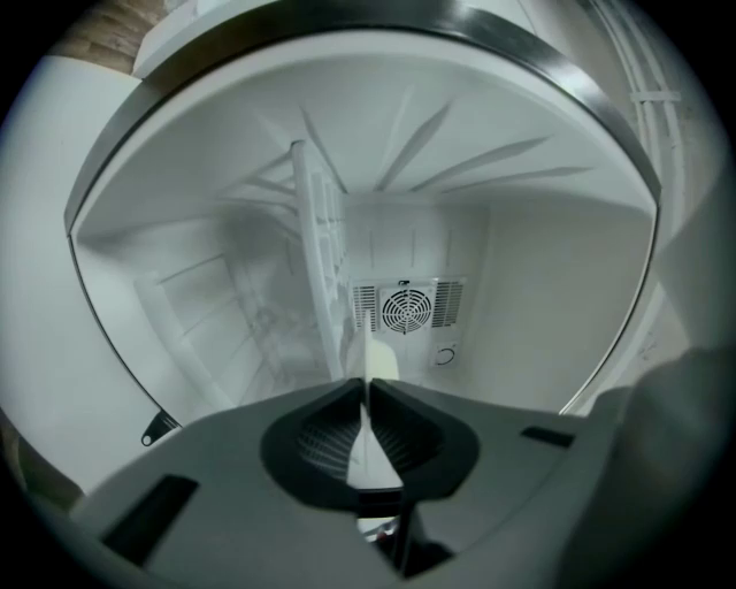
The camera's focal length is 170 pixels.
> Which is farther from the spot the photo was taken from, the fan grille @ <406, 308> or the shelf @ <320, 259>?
the fan grille
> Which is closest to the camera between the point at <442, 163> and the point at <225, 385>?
the point at <442, 163>
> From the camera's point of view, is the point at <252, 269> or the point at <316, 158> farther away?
the point at <252, 269>
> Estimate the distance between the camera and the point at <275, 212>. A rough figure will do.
0.21m
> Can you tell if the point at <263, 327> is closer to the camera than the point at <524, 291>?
no
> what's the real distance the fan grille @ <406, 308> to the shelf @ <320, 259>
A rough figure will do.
0.22m
